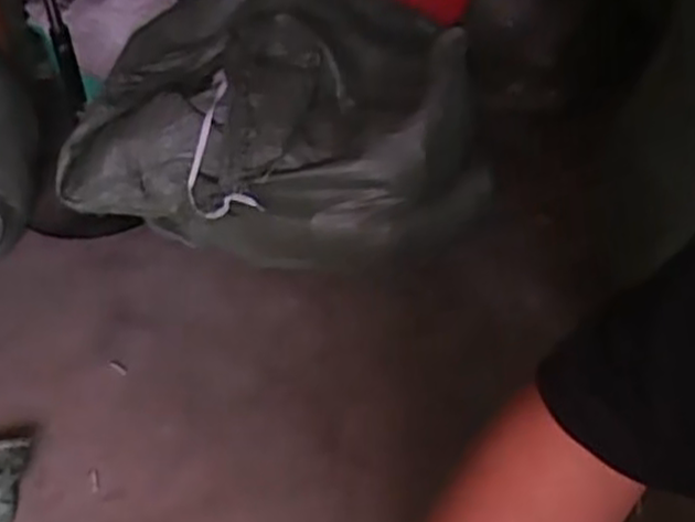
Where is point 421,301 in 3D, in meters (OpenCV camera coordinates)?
(0.139, 0.077, 1.526)

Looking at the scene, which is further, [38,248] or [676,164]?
[38,248]

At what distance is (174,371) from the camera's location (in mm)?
1505

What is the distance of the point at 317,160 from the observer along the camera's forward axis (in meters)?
1.55

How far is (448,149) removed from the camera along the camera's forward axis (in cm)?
146.8

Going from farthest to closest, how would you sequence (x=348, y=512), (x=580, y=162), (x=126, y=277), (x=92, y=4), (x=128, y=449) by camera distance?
(x=92, y=4), (x=126, y=277), (x=580, y=162), (x=128, y=449), (x=348, y=512)

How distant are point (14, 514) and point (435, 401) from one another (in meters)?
0.69

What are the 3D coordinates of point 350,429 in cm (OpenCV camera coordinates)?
(0.4, 27.8, 133.4)

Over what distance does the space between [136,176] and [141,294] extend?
26.3 centimetres

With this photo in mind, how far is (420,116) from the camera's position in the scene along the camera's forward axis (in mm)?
1416

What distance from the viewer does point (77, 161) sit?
1.61m

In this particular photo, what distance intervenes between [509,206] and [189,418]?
2.290ft

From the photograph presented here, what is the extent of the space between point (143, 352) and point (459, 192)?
684 millimetres

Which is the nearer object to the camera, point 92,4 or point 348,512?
point 348,512

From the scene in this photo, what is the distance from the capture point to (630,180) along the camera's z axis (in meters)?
1.15

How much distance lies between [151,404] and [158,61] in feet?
3.07

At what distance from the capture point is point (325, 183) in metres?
1.51

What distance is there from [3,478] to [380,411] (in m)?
0.61

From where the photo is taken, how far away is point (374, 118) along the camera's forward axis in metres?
1.62

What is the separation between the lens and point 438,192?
150.1cm

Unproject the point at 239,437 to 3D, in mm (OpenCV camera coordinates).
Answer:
(-178, 292, 1333)

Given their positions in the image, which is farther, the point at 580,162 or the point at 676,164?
the point at 580,162

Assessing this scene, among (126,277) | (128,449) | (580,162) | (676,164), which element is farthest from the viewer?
(126,277)
